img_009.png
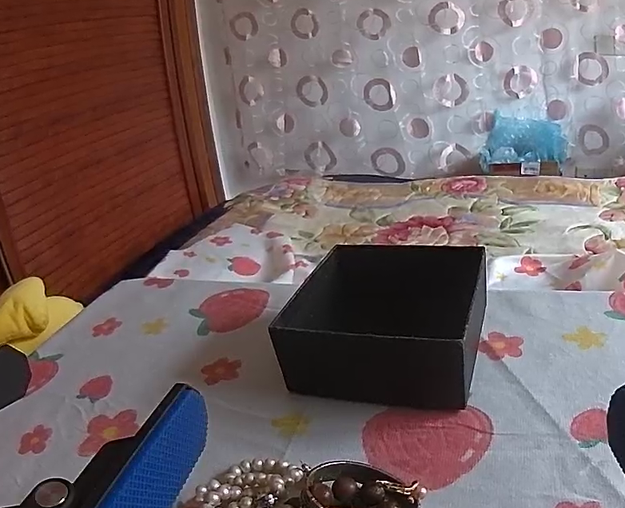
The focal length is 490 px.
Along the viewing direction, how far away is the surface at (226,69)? Somewhere near 2.32 m.
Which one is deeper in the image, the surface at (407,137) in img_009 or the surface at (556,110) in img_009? The surface at (407,137) in img_009 is the more distant one.
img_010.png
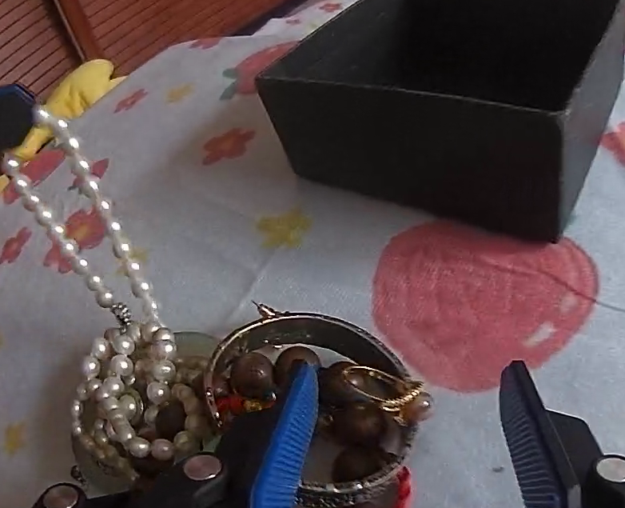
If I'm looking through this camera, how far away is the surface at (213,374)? Depth: 0.13 m.
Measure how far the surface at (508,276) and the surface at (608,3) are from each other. ~0.14 m
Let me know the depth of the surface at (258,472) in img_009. Maybe 0.25 m.
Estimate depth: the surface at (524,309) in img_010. I'd estimate 0.15 m.
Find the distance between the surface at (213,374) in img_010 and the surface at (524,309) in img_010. My estimate is 0.10 m.
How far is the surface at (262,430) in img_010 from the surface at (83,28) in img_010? About 0.97 m, straight-line.
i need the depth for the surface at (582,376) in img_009 I'd say 0.29 m.
